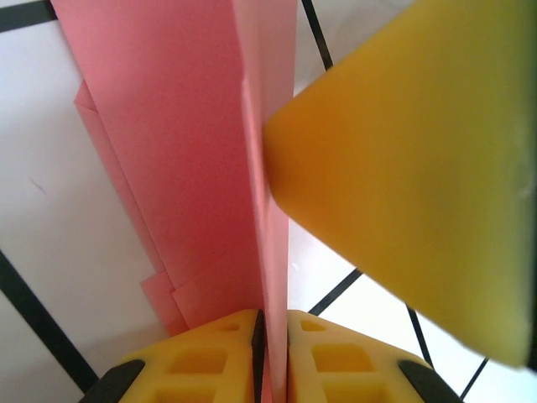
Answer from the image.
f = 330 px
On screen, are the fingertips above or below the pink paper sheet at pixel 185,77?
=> below
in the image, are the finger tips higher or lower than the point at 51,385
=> higher
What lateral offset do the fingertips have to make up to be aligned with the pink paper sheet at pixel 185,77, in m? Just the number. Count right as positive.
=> -0.021
